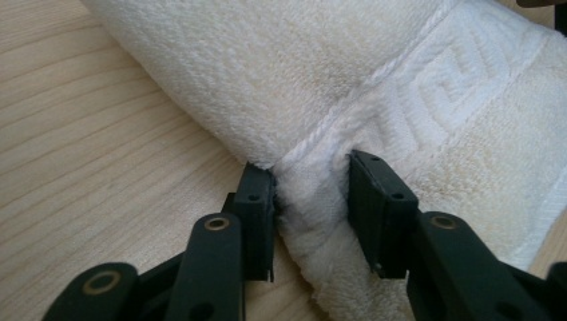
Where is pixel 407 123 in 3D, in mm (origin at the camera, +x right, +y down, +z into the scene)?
(43, -12, 99)

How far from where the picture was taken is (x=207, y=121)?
89mm

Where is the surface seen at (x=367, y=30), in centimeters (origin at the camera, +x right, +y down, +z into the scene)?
(2.9, -4.4, 9.8)

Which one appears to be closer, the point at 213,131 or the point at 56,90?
the point at 213,131

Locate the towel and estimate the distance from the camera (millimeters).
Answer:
(301,66), 92 millimeters

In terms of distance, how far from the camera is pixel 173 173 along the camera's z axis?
10.9cm

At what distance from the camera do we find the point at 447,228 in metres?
0.07

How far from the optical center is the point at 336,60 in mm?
94

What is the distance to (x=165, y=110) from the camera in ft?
0.39

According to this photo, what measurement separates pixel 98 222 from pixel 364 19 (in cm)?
11.3

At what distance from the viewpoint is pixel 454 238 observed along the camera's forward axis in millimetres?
63

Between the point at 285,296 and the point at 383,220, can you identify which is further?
the point at 285,296

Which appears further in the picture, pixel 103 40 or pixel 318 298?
pixel 103 40

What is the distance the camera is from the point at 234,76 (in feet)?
0.28

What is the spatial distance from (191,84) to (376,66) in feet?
0.20

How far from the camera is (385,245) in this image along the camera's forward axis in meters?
0.07

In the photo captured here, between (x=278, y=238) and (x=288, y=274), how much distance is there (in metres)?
0.02

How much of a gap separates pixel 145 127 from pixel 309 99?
6.7cm
